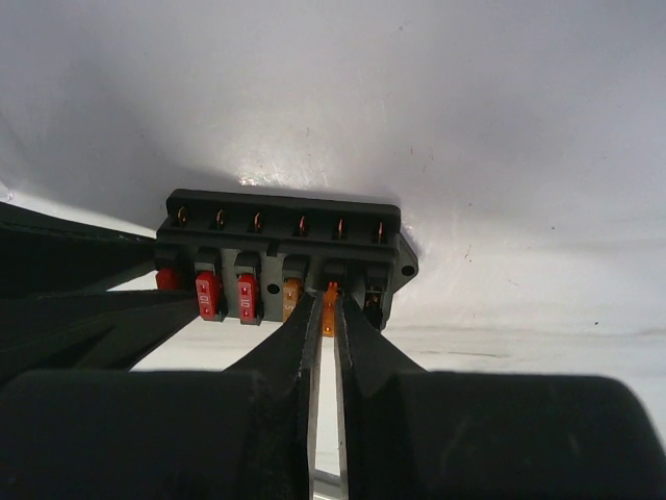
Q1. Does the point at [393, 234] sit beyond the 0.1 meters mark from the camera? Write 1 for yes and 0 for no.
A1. 1

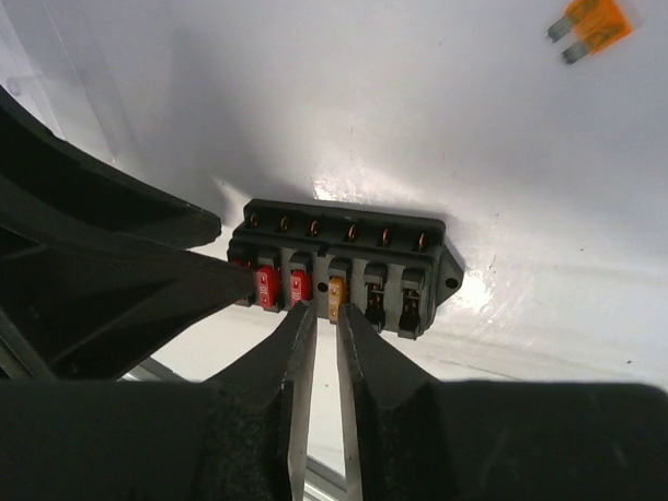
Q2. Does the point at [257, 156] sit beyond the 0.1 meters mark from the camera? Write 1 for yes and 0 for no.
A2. 1

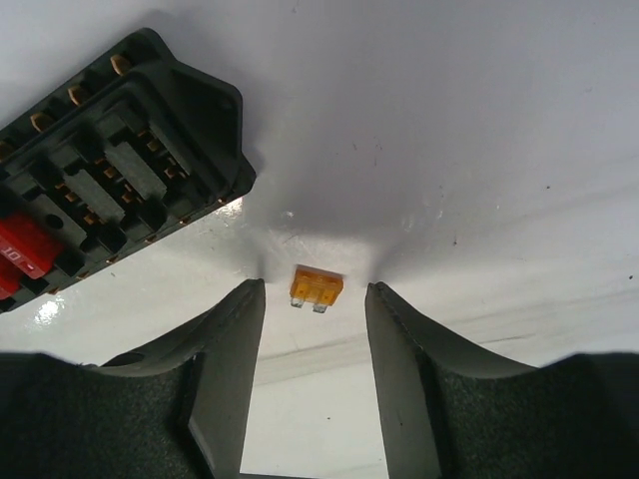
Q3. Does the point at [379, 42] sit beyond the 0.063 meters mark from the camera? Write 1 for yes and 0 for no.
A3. 1

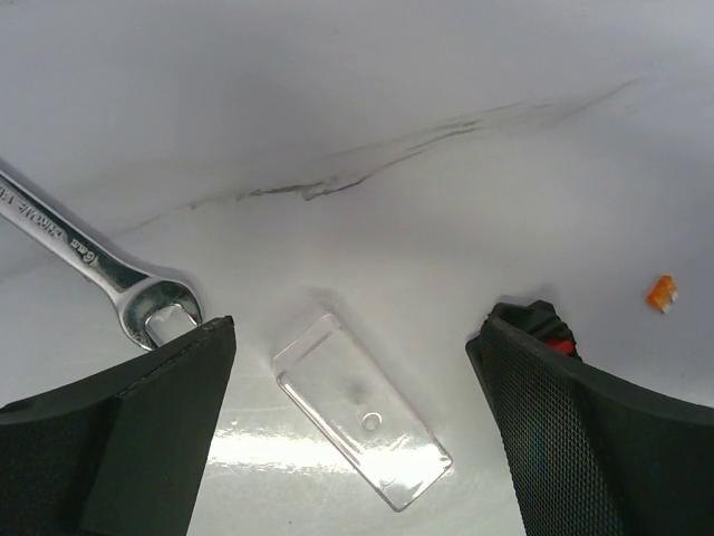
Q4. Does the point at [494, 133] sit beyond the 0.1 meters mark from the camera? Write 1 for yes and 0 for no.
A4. 1

